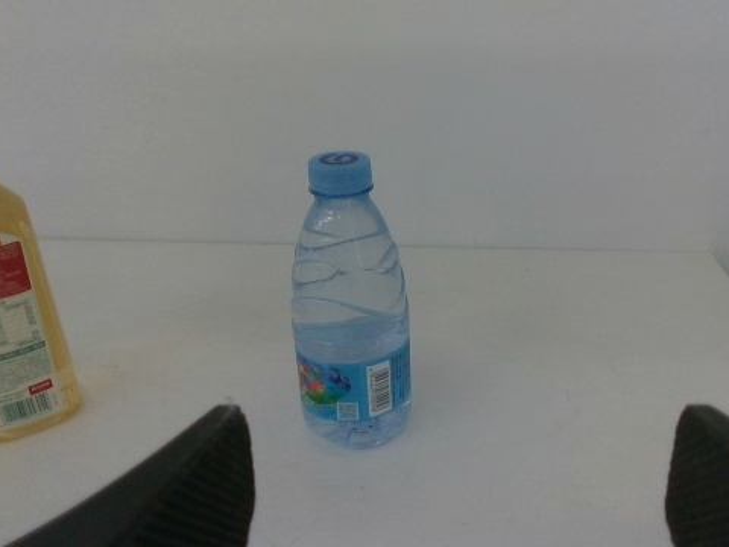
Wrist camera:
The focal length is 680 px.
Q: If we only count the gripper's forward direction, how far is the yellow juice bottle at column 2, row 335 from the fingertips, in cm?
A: Close to 24.0 centimetres.
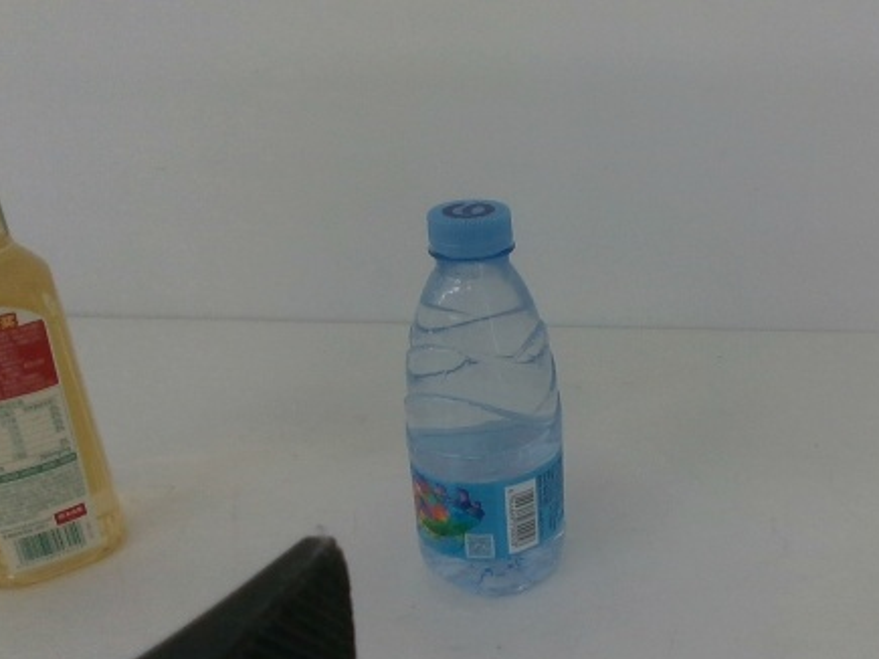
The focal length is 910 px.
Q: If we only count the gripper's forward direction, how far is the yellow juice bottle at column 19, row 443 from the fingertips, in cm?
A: Close to 23.9 centimetres.
